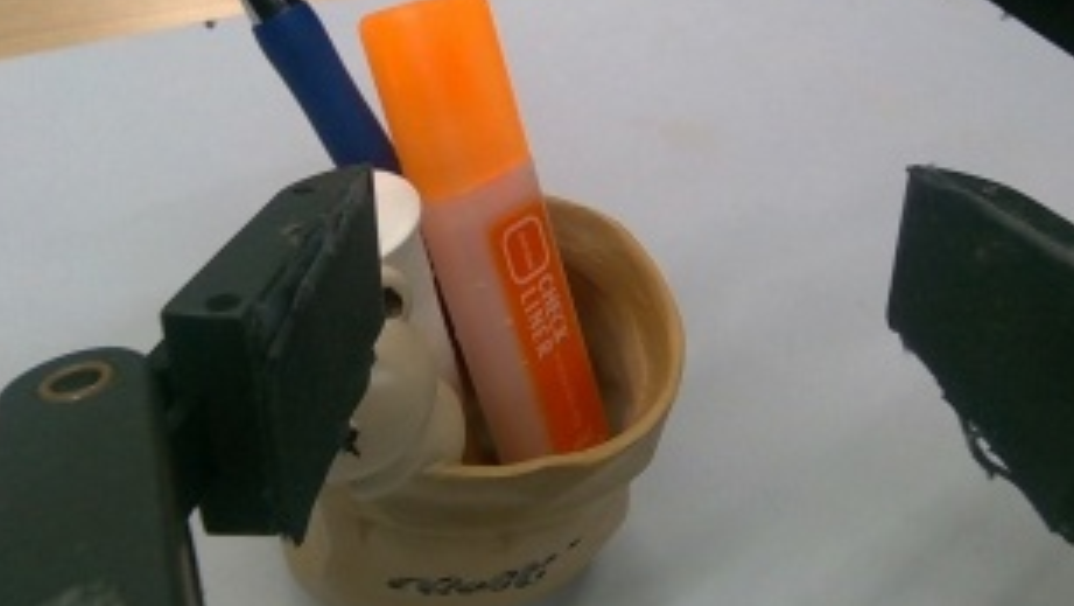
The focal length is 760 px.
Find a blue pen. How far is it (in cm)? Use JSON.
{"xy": [316, 82], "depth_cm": 13.7}
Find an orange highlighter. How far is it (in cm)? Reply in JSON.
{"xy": [474, 187], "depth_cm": 14.3}
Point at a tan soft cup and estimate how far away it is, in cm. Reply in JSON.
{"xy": [519, 520], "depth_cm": 13.6}
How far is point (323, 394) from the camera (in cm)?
7.6
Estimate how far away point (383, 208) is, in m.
0.133
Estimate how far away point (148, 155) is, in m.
0.262
